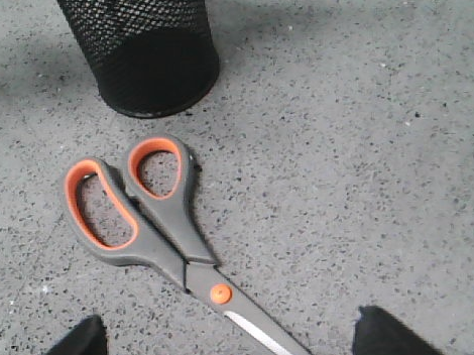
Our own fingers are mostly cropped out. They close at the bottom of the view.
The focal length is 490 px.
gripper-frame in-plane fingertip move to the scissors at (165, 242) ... left: 34 mm / down: 32 mm
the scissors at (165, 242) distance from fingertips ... 143 mm
